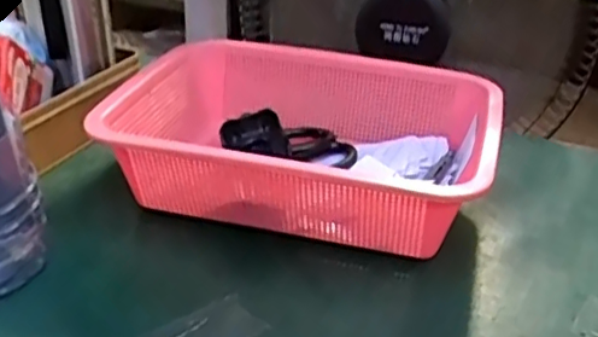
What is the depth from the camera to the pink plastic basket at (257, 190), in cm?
57.3
